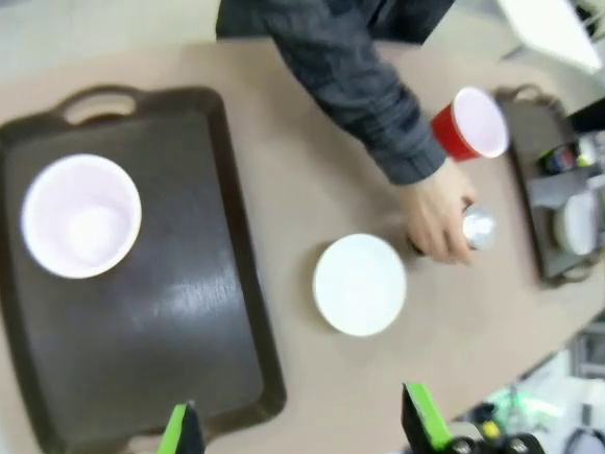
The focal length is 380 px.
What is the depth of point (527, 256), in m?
0.58
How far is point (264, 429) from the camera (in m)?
0.41
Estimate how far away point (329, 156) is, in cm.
47.3
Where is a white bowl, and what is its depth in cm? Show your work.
Location: (361, 284)
Edge pixels: (359, 233), (359, 336)
Size in the image = 336 - 233 = 103 px
Actual size ~ 11.5 cm
Distance from the camera = focal length * actual size / size in the image = 380 * 11.5 / 103 = 42.4 cm
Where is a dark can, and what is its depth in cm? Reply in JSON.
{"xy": [475, 227], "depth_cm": 39.2}
